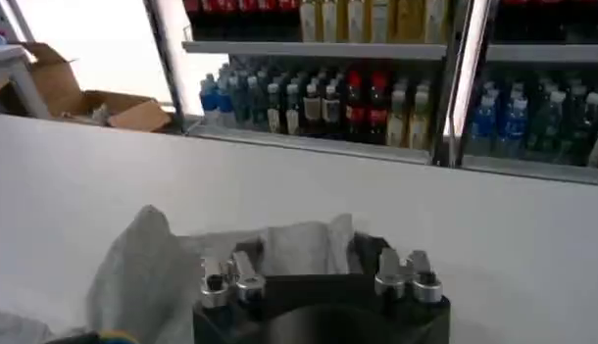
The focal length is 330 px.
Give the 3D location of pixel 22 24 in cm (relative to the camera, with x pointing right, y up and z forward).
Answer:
(-197.8, 104.9, 234.7)

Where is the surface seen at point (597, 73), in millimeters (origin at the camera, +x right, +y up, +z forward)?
(774, 256, 830)

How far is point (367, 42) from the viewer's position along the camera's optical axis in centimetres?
96.5

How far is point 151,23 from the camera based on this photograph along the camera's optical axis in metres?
1.890

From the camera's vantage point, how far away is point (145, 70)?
219.8 centimetres

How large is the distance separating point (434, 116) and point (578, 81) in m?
0.359

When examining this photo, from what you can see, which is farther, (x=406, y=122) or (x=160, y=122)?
(x=160, y=122)

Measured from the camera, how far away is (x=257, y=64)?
3.978 ft

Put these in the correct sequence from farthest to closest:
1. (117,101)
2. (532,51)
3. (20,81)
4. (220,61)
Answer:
(117,101) → (220,61) → (20,81) → (532,51)

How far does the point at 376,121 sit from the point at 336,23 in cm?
32.6

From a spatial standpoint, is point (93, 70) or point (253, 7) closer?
point (253, 7)

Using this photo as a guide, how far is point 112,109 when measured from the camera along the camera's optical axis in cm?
230.1

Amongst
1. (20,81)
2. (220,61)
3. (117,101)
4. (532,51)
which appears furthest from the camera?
(117,101)

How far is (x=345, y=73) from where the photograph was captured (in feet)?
3.542

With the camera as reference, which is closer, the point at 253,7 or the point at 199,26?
the point at 253,7

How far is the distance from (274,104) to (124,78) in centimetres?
166.6

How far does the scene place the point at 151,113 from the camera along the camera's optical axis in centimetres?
202.5

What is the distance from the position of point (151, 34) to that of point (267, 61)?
119.7cm

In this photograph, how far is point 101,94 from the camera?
2309 millimetres

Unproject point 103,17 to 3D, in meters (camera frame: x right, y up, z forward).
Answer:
(-1.238, 0.979, 2.069)

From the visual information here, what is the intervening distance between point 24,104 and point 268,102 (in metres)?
0.798

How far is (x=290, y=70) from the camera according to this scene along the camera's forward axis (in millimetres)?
1174

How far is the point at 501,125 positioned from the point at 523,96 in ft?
0.305
